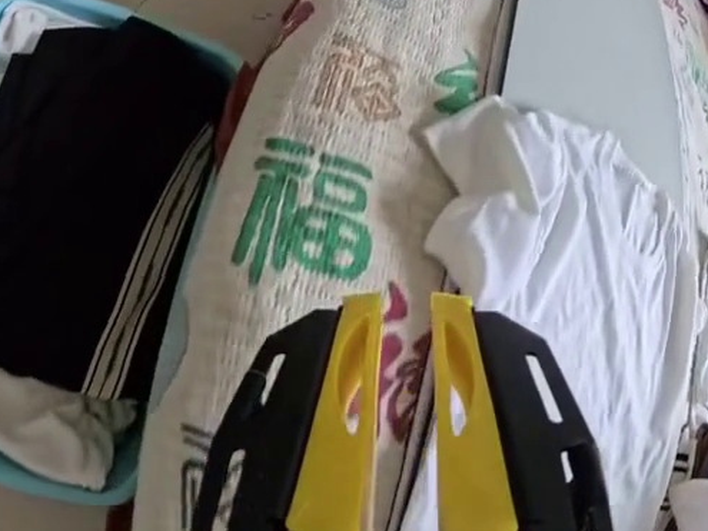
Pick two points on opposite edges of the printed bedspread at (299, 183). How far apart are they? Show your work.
Physical size ≈ 18.2 cm
Endpoints: (223, 165), (436, 216)
Size in pixels = sqrt((436 - 223)^2 + (216 - 165)^2) = 219 px
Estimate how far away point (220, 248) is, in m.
0.265
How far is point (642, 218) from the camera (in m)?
0.545
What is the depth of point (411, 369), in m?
0.315
